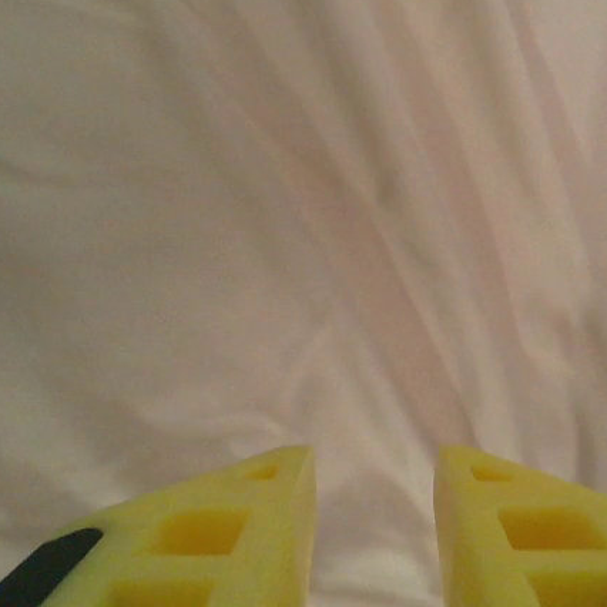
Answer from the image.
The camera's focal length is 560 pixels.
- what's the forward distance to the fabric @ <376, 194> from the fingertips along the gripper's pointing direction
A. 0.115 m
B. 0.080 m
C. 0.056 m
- B. 0.080 m
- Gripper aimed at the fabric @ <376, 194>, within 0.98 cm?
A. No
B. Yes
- A. No
